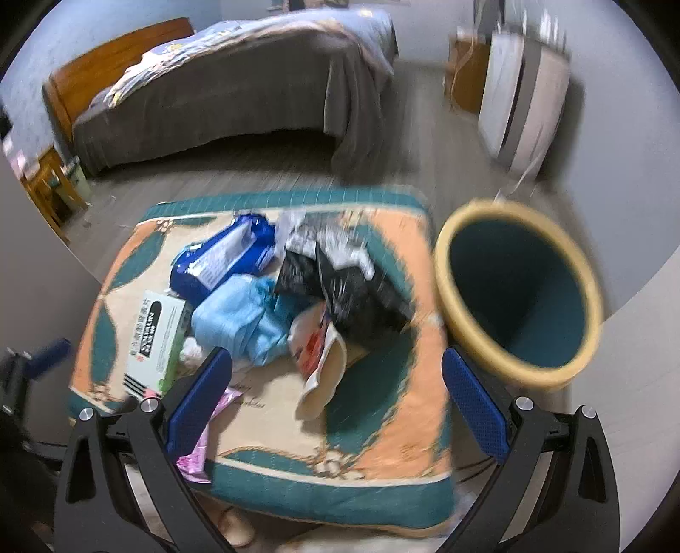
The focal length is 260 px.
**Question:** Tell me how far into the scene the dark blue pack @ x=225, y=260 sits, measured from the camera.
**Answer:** 10.2 inches.

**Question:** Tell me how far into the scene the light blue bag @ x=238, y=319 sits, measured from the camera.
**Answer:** 8.5 inches.

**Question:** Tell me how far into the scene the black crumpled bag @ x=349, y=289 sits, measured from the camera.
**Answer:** 7.6 inches.

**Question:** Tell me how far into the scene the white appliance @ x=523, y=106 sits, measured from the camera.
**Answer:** 23.6 inches.

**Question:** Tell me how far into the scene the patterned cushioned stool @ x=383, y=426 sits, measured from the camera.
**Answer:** 7.8 inches.

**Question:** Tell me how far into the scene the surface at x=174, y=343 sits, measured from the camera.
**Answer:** 9.0 inches.

